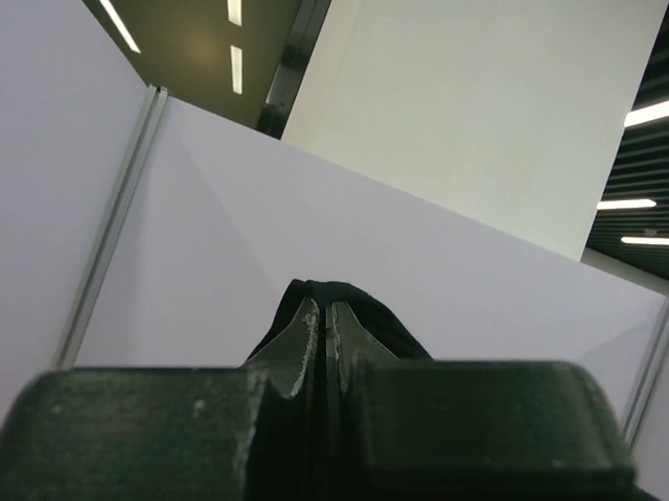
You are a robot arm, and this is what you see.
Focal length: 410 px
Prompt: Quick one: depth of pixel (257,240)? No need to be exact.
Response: It's 78 centimetres away.

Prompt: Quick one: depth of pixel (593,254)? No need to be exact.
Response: It's 440 centimetres away.

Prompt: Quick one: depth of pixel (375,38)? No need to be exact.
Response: It's 90 centimetres away.

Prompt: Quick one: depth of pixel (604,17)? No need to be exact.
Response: It's 102 centimetres away.

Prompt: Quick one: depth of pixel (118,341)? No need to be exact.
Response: It's 75 centimetres away.

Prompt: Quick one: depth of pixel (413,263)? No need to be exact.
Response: It's 84 centimetres away.

